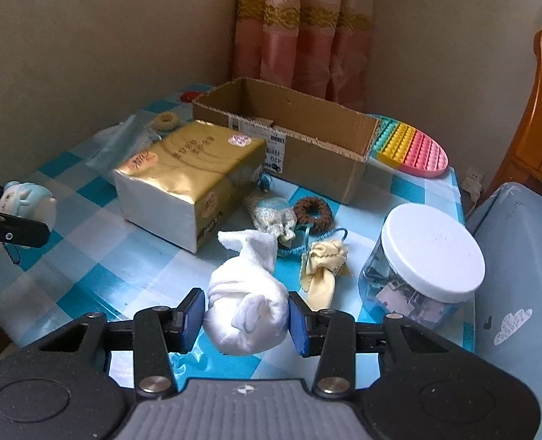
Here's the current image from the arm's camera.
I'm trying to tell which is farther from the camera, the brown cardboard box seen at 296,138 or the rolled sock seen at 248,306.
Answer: brown cardboard box
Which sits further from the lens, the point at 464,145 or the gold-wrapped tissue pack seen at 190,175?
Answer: point at 464,145
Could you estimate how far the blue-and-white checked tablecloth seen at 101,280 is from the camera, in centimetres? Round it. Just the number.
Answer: 23
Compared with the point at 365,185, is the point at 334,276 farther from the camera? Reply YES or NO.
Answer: NO
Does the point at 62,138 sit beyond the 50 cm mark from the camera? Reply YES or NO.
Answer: NO
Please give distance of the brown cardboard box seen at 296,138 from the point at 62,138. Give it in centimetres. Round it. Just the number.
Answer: 34
